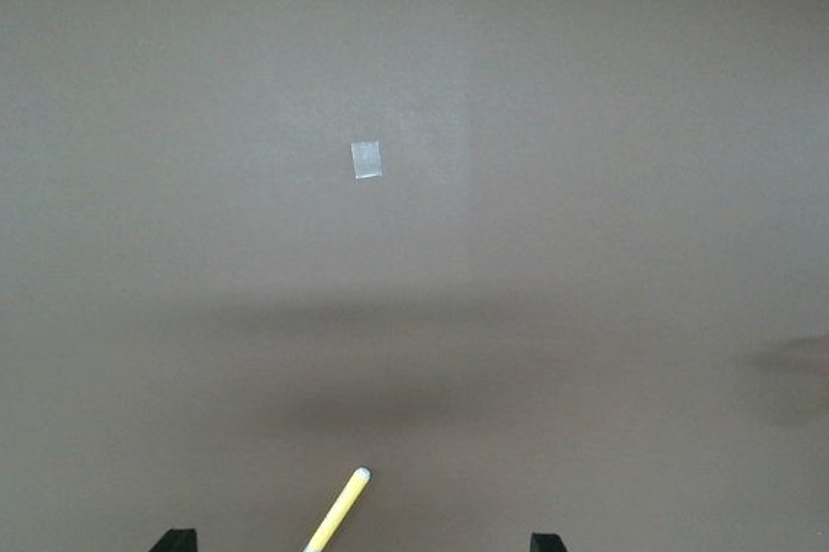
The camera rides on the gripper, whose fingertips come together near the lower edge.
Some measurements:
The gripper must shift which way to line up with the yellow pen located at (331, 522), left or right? Relative to my fingers, the yellow pen located at (331, 522) is on my left.
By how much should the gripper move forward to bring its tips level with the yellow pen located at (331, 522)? In the pointing direction, the distance still to close between the jaws and the yellow pen located at (331, 522) is 391 mm.
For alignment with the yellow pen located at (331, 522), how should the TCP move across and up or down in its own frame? To center the yellow pen located at (331, 522) on the tool axis, the gripper moves 60 mm to the left and 165 mm down.
